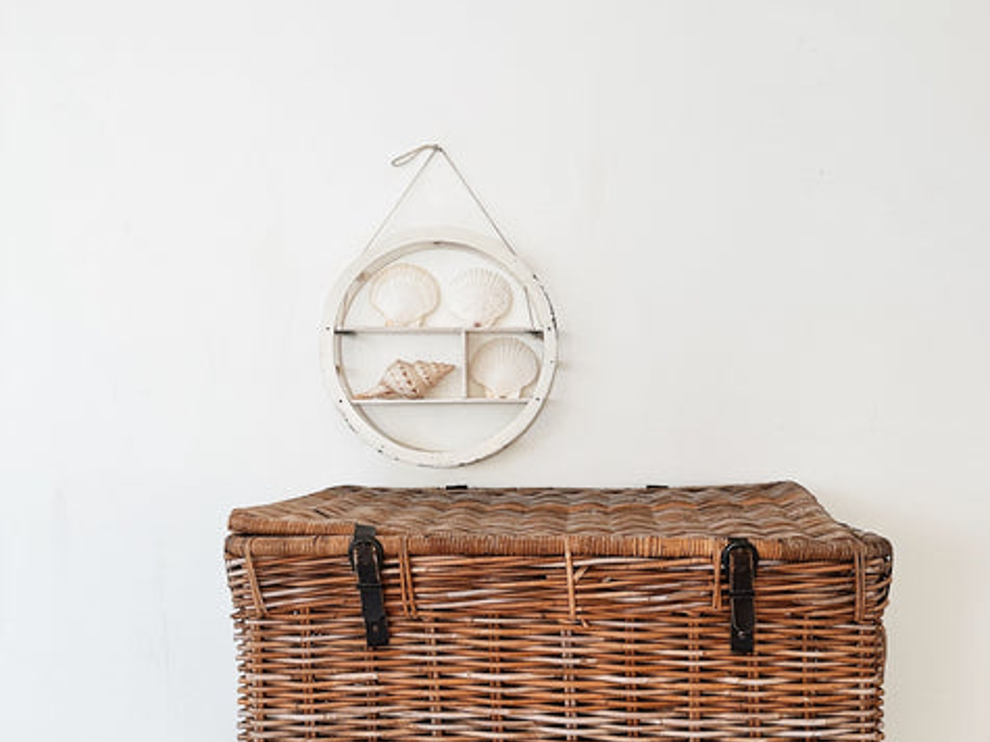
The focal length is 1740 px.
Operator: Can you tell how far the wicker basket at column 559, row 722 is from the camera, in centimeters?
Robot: 181.3 cm
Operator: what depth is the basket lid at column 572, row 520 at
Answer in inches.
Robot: 78.8 in
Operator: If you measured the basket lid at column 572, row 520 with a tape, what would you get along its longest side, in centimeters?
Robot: 73.4 cm
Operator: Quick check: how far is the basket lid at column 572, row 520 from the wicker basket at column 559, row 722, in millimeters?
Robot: 277 mm
